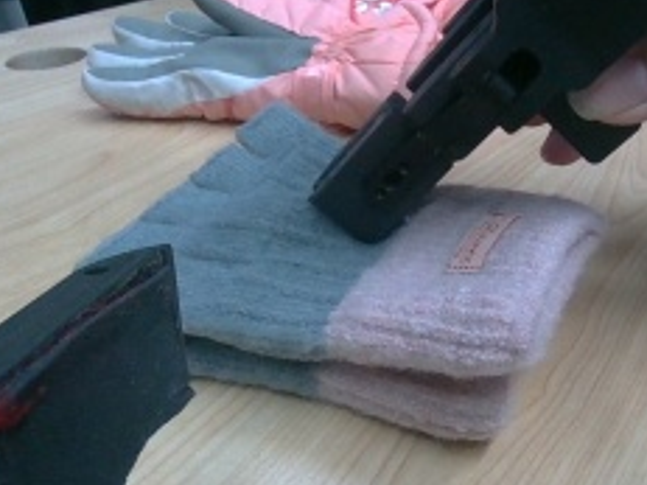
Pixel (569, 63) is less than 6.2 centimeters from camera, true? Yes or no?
No
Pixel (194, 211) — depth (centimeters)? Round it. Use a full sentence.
Seen from the camera, pixel (194, 211) lies at a depth of 21 centimeters.
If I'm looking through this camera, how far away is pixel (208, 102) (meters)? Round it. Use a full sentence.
Looking through the camera, pixel (208, 102) is about 0.32 meters away.
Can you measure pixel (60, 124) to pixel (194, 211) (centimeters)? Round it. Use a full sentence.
The distance separating pixel (60, 124) and pixel (194, 211) is roughly 17 centimeters.
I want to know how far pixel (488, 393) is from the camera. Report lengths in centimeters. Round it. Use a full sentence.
Along the camera's viewing axis, pixel (488, 393) is 15 centimeters out.
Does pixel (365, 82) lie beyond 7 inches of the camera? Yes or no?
Yes
